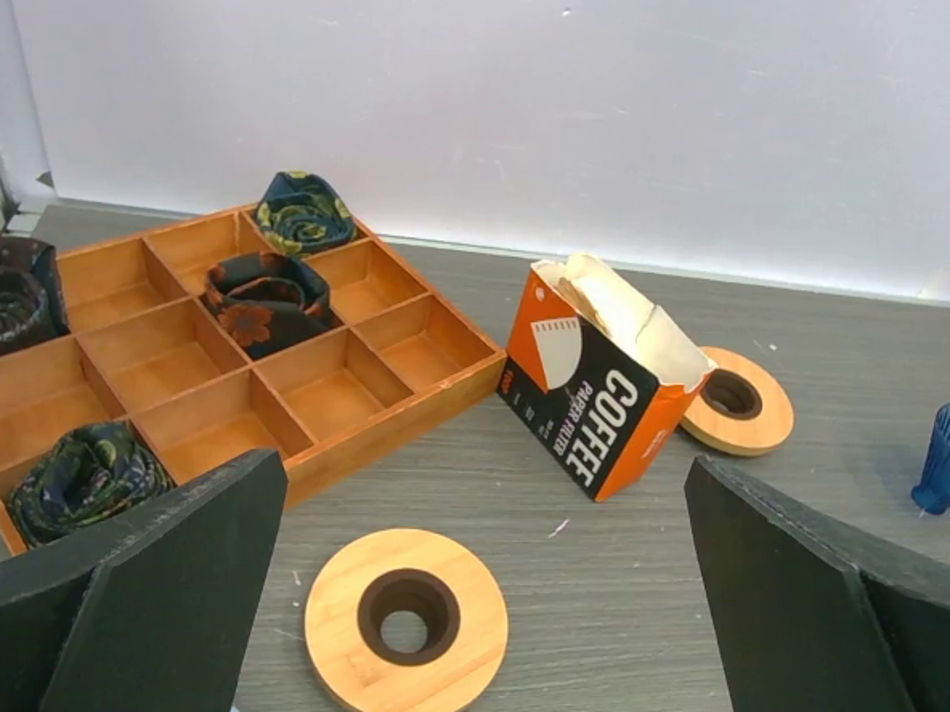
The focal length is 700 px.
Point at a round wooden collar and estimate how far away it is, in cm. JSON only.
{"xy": [400, 570], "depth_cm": 42.7}
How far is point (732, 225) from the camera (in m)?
0.774
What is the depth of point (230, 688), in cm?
12.2
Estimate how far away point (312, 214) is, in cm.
62.4
